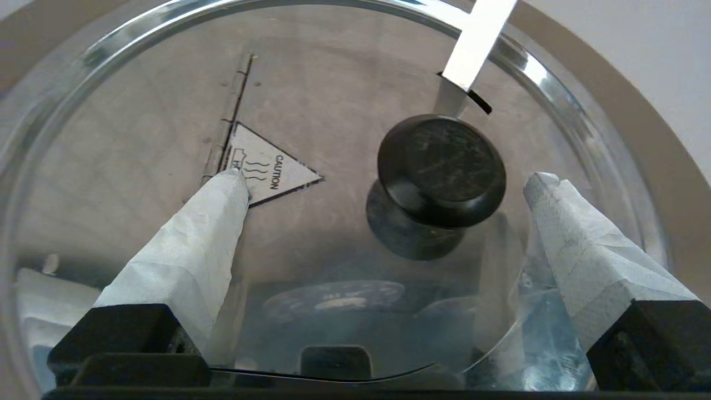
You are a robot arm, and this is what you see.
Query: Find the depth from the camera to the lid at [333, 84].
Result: Depth: 16.4 cm.
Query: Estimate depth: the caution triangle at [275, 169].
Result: Somewhere near 14.2 cm.
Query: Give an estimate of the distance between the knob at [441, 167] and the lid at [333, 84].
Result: That's roughly 7.5 cm.
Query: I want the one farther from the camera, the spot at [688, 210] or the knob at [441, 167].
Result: I think the spot at [688, 210].
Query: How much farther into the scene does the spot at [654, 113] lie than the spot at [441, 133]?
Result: Looks like 6.5 cm.
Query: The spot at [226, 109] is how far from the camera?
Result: The spot at [226, 109] sits about 15.1 cm away.
